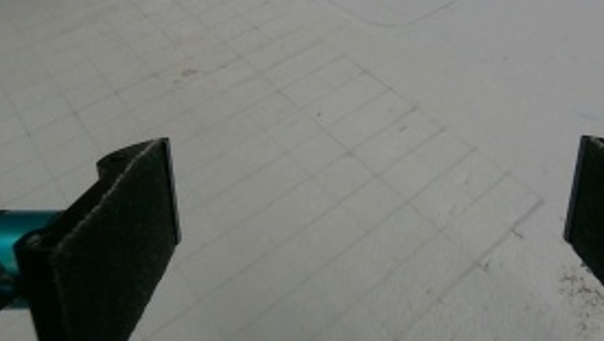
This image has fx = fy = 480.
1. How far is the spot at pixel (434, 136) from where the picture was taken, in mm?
236 mm
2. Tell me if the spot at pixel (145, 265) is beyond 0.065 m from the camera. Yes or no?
yes
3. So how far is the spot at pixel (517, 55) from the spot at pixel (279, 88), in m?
0.142 m
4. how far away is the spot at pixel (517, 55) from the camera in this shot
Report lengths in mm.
271 mm
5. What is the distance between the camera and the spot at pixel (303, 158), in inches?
9.1 in
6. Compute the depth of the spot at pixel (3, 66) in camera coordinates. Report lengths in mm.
287 mm
